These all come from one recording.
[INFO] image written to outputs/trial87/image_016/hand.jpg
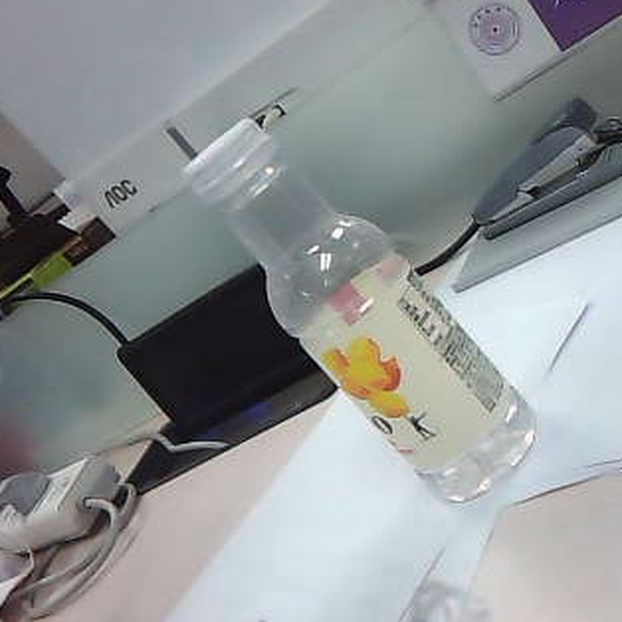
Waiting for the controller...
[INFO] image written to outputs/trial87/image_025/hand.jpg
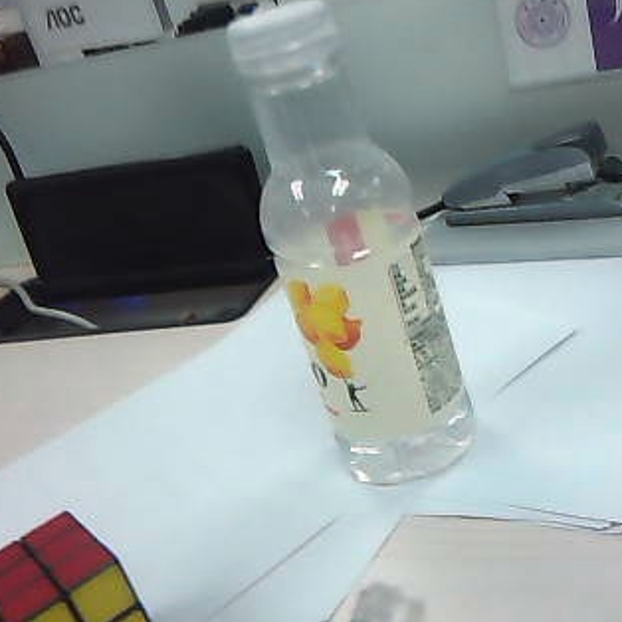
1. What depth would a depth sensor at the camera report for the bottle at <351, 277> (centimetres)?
~35.3 cm
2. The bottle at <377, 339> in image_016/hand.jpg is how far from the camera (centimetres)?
~39.7 cm
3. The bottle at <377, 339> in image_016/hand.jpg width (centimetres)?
~6.0 cm
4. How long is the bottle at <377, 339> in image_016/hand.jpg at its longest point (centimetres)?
~20.3 cm
